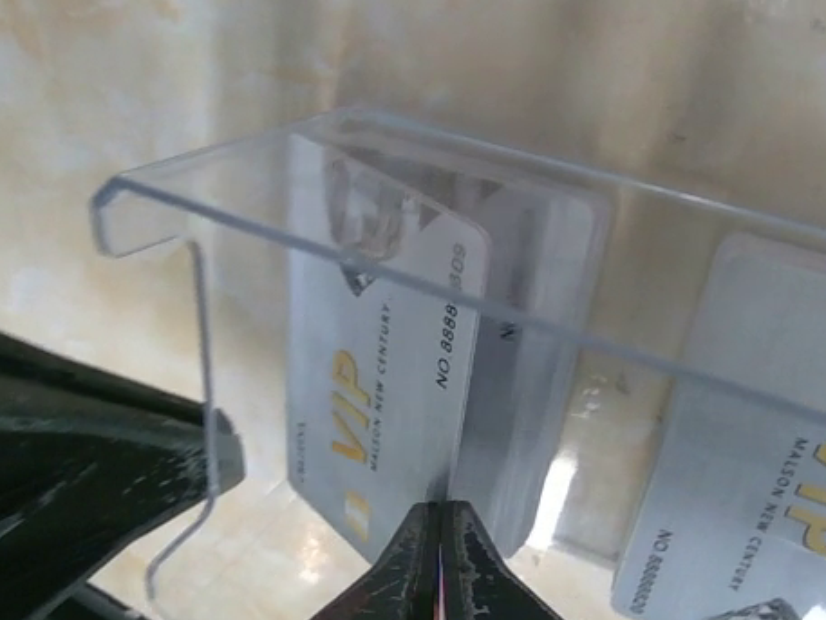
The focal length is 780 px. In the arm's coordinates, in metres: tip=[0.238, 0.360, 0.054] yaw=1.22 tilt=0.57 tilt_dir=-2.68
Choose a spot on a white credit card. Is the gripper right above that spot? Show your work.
White credit card: at (380, 338)
Going straight down, the gripper lands at: (513, 427)
Offset right in the picture ≈ -0.015 m
Offset up in the picture ≈ 0.032 m
Picture right, in the arm's axes = (cos(yaw), sin(yaw)) = (cos(1.22), sin(1.22)) = (0.344, 0.939)
Picture up, in the arm's axes = (-sin(yaw), cos(yaw)) = (-0.939, 0.344)
Move = offset right · picture right + offset up · picture up = -0.015 · (0.344, 0.939) + 0.032 · (-0.939, 0.344) = (-0.035, -0.003) m
Goal = tip + move = (0.238, 0.360) + (-0.035, -0.003) = (0.203, 0.357) m
Length of the move = √((-0.035)² + (-0.003)²) = 0.035 m
Lined up (within 0.02 m)? 0.035 ≥ 0.02, so no
